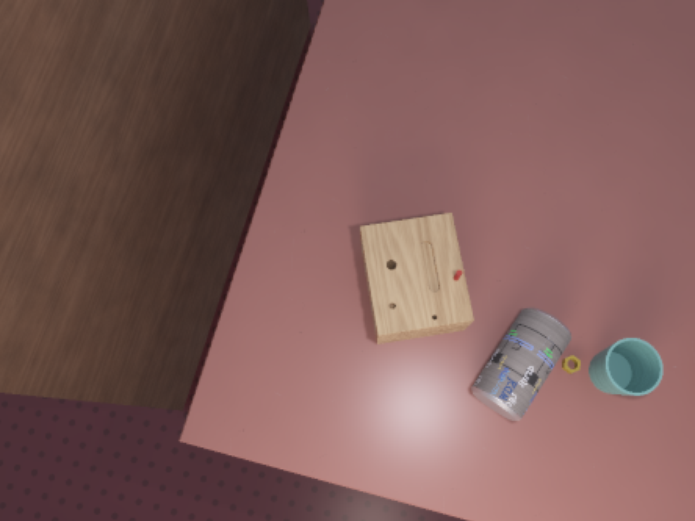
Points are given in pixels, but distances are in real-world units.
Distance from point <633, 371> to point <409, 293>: 295 mm
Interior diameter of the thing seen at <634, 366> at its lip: 58 mm
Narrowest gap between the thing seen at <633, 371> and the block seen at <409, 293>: 153 mm
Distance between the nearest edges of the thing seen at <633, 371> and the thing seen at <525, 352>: 38 mm
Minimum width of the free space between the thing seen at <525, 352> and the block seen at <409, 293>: 42 mm
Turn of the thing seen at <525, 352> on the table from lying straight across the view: 54°
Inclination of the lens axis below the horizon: 74°
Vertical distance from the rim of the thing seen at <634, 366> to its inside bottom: 63 mm
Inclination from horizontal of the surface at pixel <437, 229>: 0°
